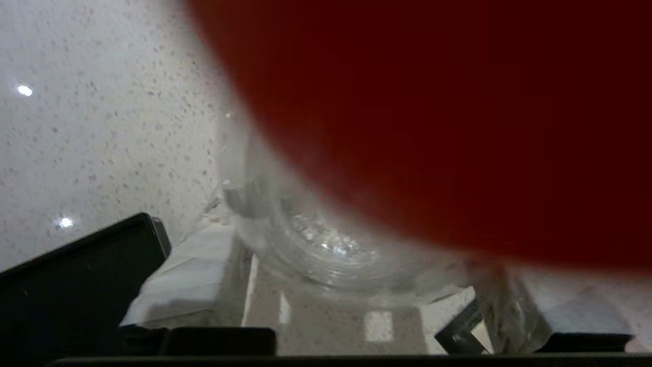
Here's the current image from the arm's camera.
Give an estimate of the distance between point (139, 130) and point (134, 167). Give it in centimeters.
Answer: 2.2
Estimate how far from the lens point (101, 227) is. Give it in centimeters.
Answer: 19.0
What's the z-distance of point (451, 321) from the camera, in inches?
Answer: 7.3
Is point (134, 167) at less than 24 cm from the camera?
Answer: Yes
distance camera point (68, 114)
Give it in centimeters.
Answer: 18.8
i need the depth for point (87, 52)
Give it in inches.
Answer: 7.4
